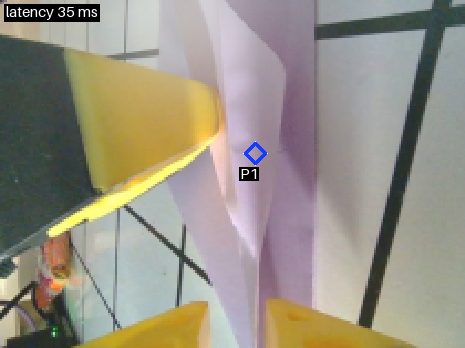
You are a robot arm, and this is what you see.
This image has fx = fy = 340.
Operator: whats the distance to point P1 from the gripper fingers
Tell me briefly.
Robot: roughly 4.6 cm
